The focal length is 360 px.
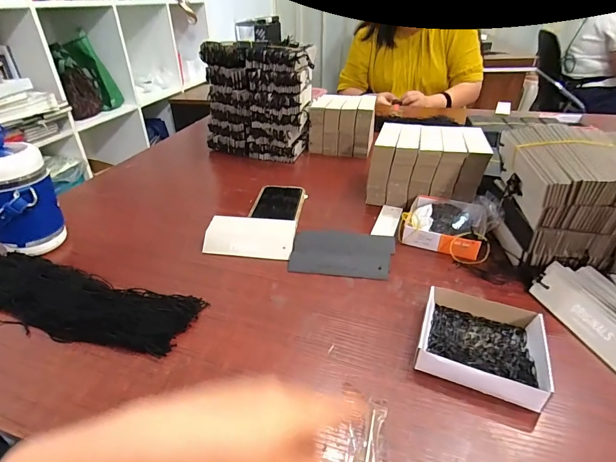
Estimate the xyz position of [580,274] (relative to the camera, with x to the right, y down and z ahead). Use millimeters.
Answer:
(306, 49, 434)

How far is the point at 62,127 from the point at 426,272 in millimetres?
1548

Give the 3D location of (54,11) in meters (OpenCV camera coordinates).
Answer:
(-1.074, -0.929, 1.437)

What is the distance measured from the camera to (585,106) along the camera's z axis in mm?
1934

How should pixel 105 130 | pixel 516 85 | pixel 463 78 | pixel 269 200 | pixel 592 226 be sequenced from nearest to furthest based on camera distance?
1. pixel 592 226
2. pixel 269 200
3. pixel 463 78
4. pixel 516 85
5. pixel 105 130

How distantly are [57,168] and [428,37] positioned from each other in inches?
61.42

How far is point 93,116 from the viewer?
162.4 cm

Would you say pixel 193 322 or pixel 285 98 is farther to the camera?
pixel 285 98

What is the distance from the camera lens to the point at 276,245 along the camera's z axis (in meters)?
0.497

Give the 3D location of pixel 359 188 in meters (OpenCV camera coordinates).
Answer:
(0.090, -0.077, 0.658)

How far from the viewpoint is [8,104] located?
3.845 ft

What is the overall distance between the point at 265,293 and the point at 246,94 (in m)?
0.482

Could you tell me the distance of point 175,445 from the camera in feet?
0.562

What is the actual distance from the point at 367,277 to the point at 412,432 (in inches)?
7.60

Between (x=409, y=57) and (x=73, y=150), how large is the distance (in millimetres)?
1439

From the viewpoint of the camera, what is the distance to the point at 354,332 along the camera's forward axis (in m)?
0.387

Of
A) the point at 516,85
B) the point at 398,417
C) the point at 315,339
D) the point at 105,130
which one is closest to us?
the point at 398,417

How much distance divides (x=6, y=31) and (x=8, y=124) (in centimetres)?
37.7

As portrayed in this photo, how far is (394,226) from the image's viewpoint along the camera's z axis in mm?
564

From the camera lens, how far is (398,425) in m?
0.303

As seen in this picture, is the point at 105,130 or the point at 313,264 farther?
the point at 105,130

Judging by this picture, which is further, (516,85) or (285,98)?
(516,85)

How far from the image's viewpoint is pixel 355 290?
0.443 metres
